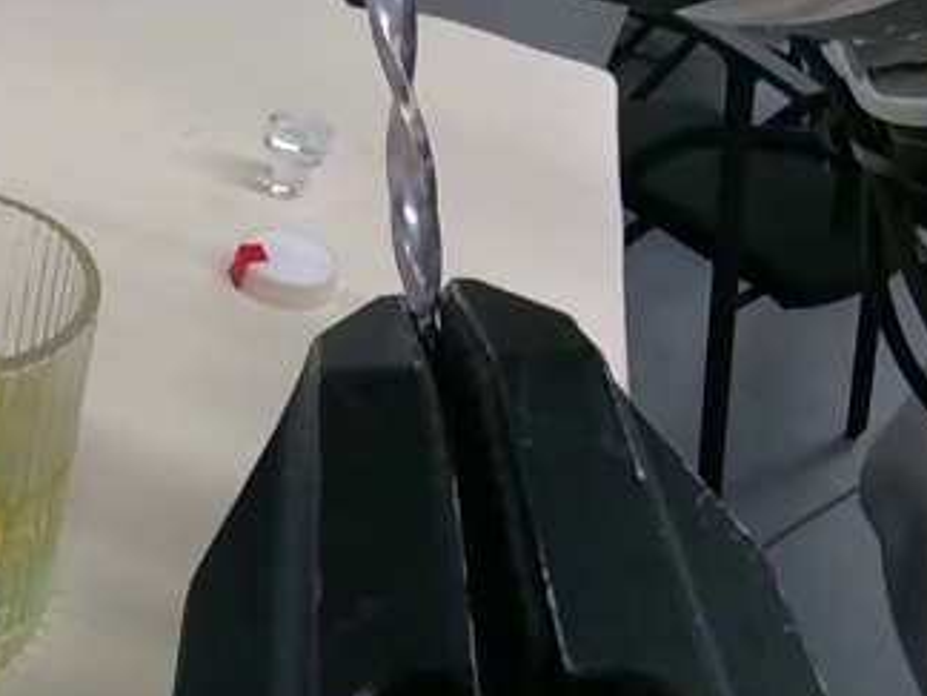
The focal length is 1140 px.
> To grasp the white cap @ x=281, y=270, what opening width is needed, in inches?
Roughly 1.5 in.
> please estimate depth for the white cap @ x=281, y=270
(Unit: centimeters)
Roughly 42.1 cm.
